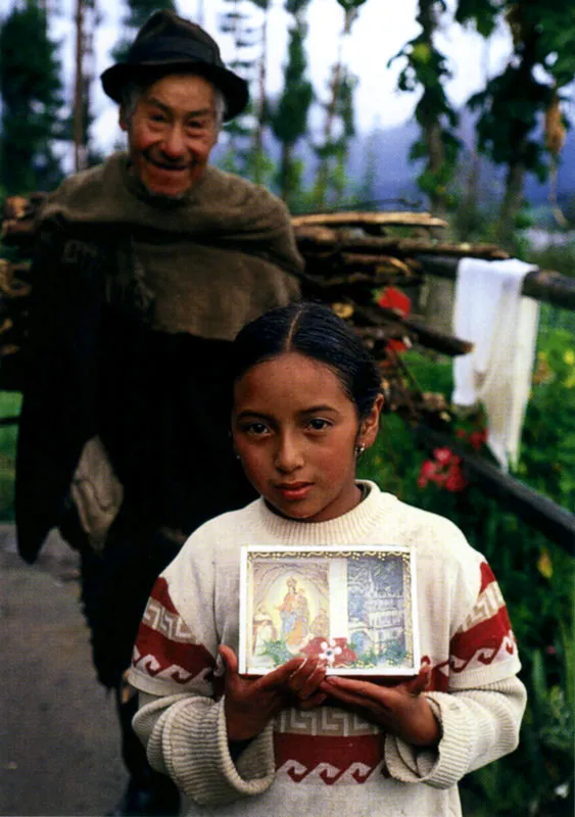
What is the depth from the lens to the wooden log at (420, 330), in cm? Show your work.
Opposite edges: (355, 306), (468, 353)
Actual span across the line of sight ≈ 36.3 cm
Span in the image = sqrt((468 - 355)^2 + (353 - 306)^2) = 122 px
Focal length ≈ 1100 px
Depth = focal length * actual span / span in the image = 1100 * 36.3 / 122 = 327.3 cm
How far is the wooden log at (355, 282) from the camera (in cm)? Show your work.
Opposite edges: (302, 281), (422, 281)
Actual span across the line of sight ≈ 34.4 cm
Span in the image = 422 - 302 = 120 px
Depth = focal length * actual span / span in the image = 1100 * 34.4 / 120 = 315.3 cm
